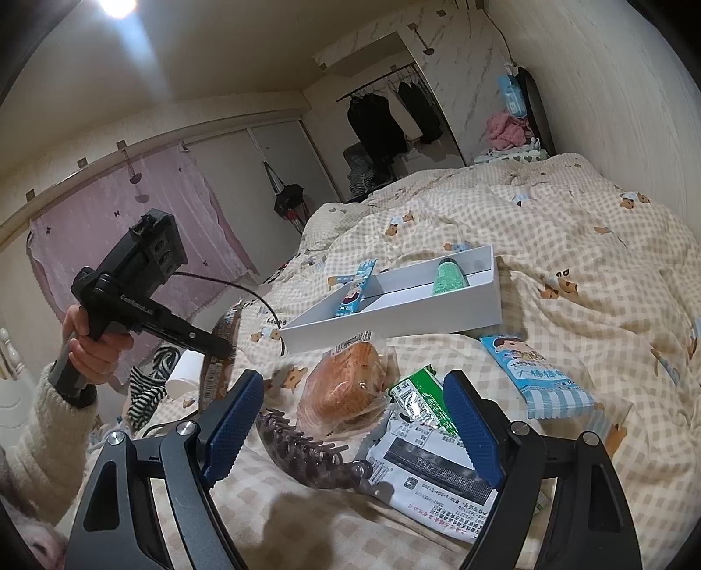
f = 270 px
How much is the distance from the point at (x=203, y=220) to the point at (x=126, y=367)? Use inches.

They're about 44.1 in apart.

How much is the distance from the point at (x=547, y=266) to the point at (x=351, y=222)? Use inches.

They're about 36.1 in apart.

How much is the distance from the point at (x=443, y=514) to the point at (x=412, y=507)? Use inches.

They're about 0.6 in apart.

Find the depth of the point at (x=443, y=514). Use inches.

3.3 in.

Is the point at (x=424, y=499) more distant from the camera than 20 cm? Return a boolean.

false

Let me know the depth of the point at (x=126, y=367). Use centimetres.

114.9 cm, roughly.

